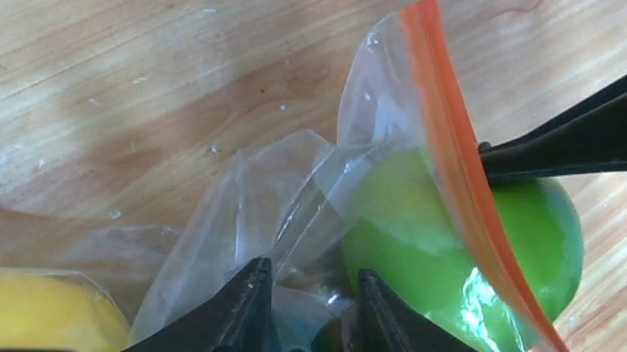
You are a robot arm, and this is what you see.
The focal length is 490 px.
Which side of the frame should the arm head for if it wants to touch the orange zip strip: right or left?
Right.
From the camera's perspective, if the gripper moves sideways to knock the orange zip strip aside, is the gripper side closest to the orange zip strip its left or right?
Right.
After turning the picture upside down, would the apple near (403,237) end up nearer the bottom edge than the orange zip strip?
No.
A graduated filter darkens the photo progressively toward its top edge. Which of the orange zip strip or the apple gets darkened more?
The orange zip strip.
